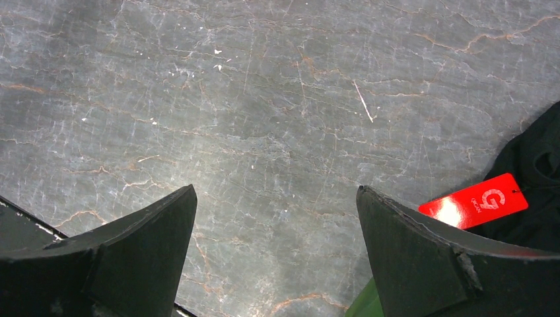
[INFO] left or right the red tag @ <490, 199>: right
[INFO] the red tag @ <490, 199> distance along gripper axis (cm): 12
